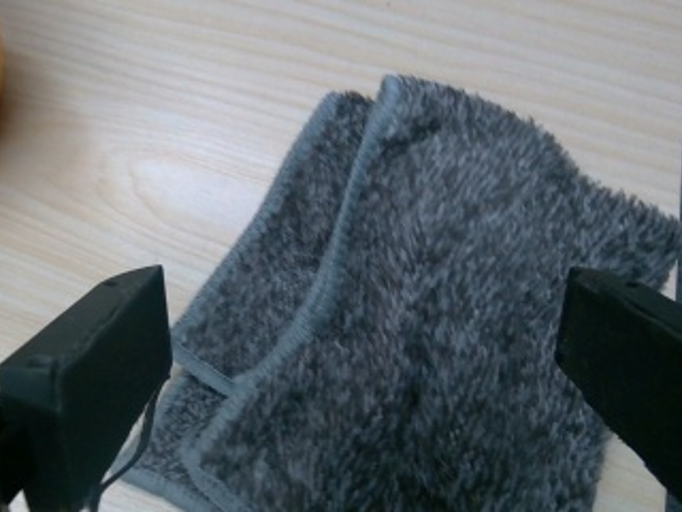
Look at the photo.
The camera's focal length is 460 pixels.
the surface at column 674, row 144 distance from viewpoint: 199 millimeters
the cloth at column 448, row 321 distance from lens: 160 millimeters
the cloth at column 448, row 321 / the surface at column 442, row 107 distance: 88 millimeters
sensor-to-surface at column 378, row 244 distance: 171 millimeters
